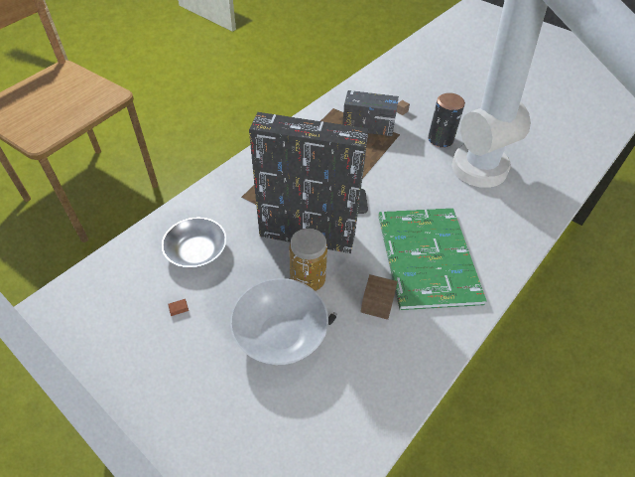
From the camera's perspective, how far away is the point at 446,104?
1192mm

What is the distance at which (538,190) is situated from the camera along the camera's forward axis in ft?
3.902

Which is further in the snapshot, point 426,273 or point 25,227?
point 25,227

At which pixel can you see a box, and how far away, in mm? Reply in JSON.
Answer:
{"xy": [308, 177], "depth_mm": 912}

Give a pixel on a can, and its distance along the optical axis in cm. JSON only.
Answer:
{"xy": [445, 119], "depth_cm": 121.1}

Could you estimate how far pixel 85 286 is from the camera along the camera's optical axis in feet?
3.225

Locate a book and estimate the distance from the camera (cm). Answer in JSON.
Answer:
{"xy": [430, 259], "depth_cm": 103.2}

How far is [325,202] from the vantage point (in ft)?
3.121

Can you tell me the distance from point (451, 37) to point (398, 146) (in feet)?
1.943

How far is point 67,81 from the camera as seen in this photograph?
185.8cm

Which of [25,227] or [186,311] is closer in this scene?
[186,311]

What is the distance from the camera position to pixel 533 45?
97.0 centimetres

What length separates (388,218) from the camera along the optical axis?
1102mm

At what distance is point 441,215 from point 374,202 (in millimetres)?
150

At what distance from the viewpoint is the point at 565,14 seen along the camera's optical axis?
2.801 ft

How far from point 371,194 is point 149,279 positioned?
52.9cm

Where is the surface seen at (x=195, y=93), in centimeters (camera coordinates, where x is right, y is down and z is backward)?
(-64.0, -75.9, -260.5)

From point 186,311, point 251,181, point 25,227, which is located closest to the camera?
point 186,311

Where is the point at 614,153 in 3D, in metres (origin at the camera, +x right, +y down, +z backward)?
(0.746, -0.213, -1.280)

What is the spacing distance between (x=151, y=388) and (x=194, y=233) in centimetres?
34.7
